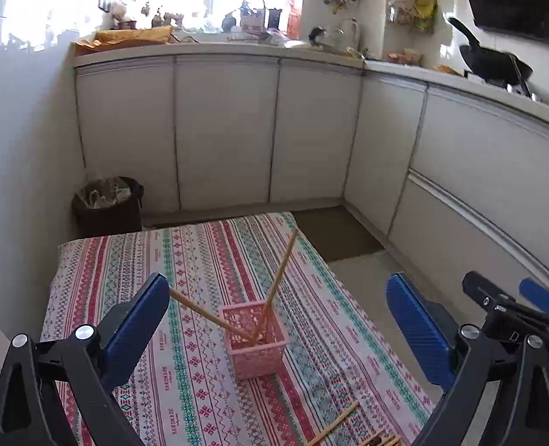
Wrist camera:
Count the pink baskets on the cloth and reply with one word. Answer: One
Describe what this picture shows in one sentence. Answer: Robot grippers with blue parts reach over a striped, flower-patterned cloth where a pink basket holds wooden sticks, with pale cabinets behind.
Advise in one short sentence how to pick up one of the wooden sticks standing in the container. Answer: Grip the stick gently near its upper end and lift it out slowly so the container doesn't tip.
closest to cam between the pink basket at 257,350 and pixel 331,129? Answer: the pink basket at 257,350
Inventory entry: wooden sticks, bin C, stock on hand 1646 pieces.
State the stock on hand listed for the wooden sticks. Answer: 1646 pieces
